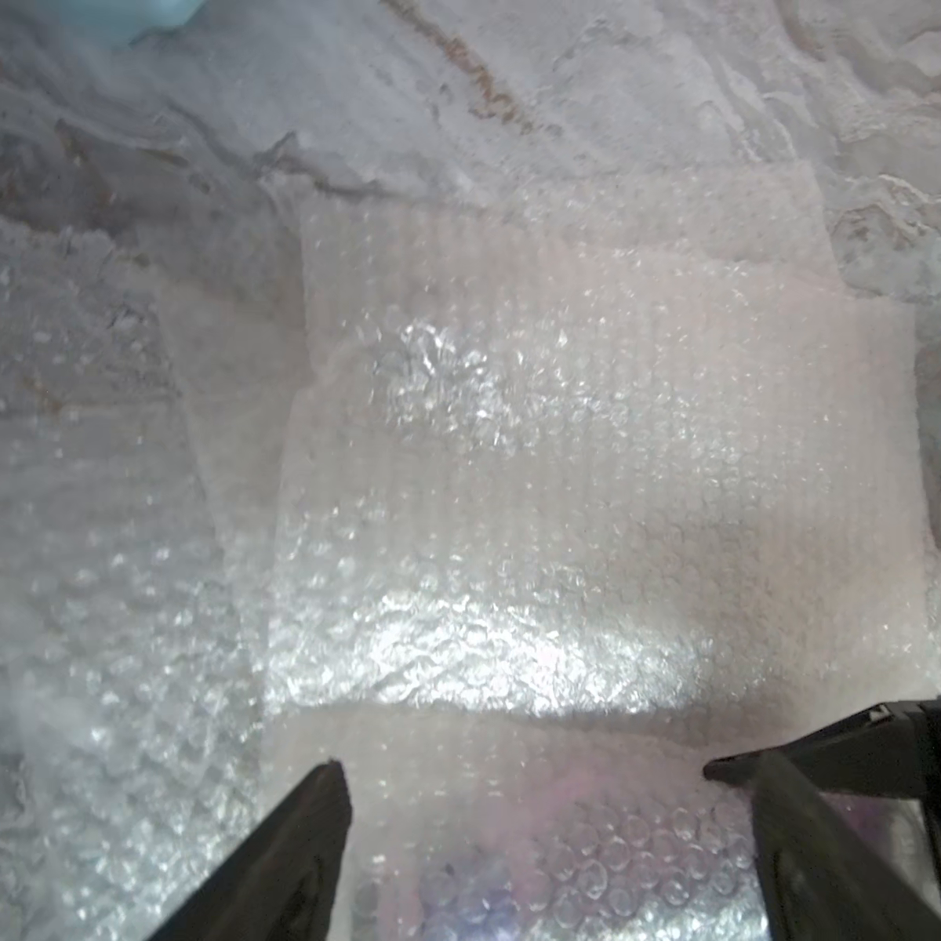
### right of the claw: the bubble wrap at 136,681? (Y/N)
N

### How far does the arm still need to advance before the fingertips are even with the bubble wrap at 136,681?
60 millimeters

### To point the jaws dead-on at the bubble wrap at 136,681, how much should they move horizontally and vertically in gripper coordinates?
131 millimeters left / 40 millimeters down

